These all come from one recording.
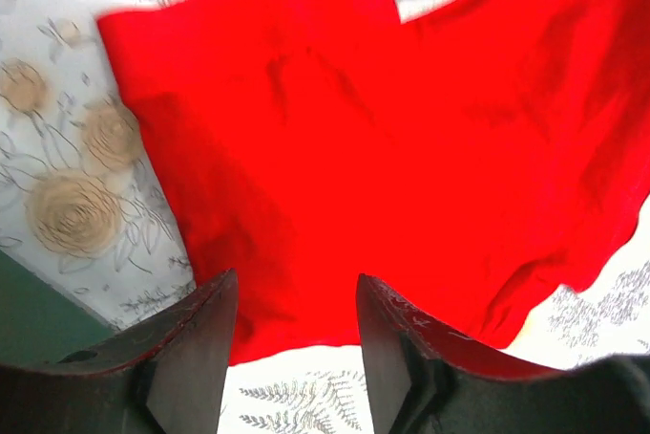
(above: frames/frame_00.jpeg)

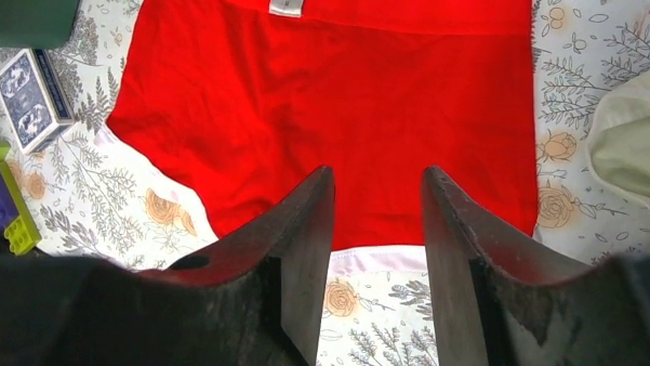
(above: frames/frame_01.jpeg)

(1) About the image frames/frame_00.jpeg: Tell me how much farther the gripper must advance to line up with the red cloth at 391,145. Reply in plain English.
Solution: The forward offset of the red cloth at 391,145 from the gripper's fingertips along the gripper's axis is 7.9 cm.
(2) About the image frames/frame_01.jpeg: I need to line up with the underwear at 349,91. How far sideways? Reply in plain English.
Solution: Relative to the jaws, the side-to-side position of the underwear at 349,91 is 2.1 cm left.
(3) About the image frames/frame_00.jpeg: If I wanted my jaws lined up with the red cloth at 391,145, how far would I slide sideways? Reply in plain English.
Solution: The off-center distance of the red cloth at 391,145 from the gripper centerline is 4.6 cm right.
